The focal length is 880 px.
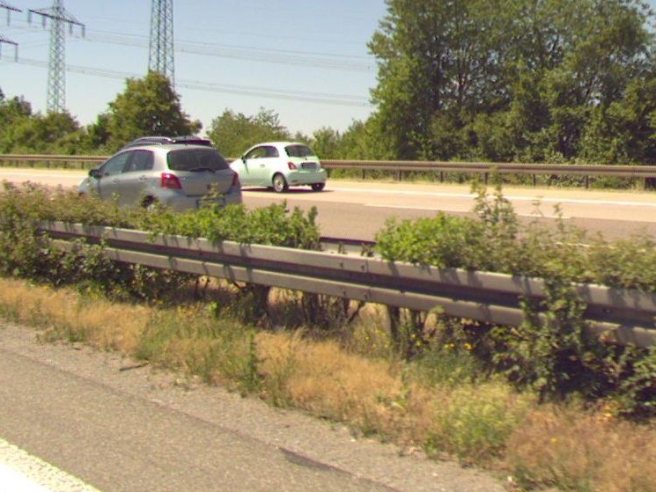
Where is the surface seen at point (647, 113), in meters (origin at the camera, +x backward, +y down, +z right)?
(-28.93, -4.35, 11.05)

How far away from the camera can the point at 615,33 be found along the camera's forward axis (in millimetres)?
29272

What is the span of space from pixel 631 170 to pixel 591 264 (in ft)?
48.8

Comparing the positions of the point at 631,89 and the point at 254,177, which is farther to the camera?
the point at 631,89

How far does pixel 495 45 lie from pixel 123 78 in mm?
28181

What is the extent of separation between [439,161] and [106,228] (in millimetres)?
26402

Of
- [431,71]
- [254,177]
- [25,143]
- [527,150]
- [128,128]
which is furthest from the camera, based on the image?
[25,143]

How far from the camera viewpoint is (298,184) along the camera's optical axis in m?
13.4

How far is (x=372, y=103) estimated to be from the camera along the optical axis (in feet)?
128

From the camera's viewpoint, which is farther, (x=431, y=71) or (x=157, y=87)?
(x=157, y=87)

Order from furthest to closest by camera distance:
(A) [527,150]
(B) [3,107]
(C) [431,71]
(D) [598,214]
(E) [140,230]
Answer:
1. (B) [3,107]
2. (C) [431,71]
3. (A) [527,150]
4. (D) [598,214]
5. (E) [140,230]

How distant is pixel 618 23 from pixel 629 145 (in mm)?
4211

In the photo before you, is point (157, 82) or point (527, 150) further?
point (157, 82)

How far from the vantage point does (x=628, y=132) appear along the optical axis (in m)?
28.5

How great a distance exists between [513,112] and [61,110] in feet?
131

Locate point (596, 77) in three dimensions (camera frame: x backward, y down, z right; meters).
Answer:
(-30.48, -5.87, 9.72)

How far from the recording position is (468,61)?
37190 millimetres

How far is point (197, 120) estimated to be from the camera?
54775mm

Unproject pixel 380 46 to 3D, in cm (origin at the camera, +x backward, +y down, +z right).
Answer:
(-3786, -843, 231)

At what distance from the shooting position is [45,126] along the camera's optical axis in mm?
62504

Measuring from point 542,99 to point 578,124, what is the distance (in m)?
1.67

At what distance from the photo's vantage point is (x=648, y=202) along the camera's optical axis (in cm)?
1978

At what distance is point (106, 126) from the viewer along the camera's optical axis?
5387 centimetres
